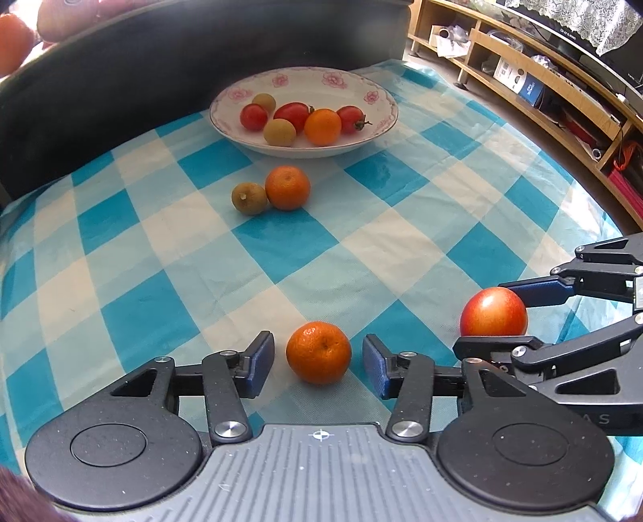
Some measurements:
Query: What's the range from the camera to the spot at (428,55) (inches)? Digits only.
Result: 48.6
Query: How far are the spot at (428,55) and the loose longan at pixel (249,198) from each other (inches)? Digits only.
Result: 64.6
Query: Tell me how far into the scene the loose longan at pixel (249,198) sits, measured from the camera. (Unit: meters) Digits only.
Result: 0.202
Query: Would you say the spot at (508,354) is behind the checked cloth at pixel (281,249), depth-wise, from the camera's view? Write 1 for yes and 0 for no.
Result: 0
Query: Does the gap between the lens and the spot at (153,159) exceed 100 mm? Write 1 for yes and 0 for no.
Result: 1
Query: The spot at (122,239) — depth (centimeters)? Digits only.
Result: 19.8
